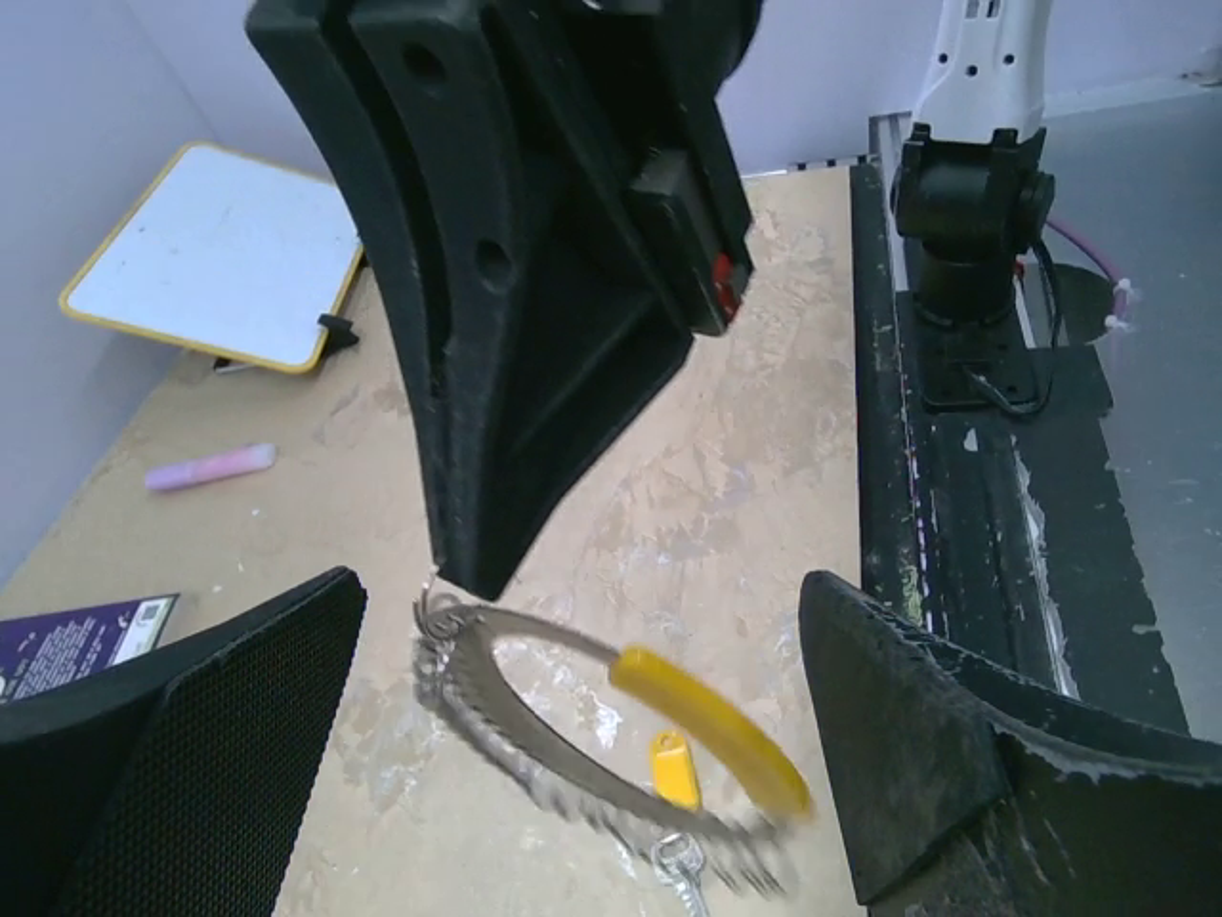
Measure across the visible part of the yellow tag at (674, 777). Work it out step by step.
Real size ≈ 3.8 cm
Endpoints: (666, 732), (680, 805)
Size in pixels = sqrt((680 - 666)^2 + (805 - 732)^2) = 74 px
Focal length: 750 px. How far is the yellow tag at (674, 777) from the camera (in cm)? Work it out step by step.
Distance = focal length * real size / size in pixels = 750 * 3.8 / 74 = 38.5 cm
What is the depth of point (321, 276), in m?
0.75
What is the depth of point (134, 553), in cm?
61.6
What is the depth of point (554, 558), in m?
0.51
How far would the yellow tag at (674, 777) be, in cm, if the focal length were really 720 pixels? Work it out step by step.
Distance = focal length * real size / size in pixels = 720 * 3.8 / 74 = 37.0 cm
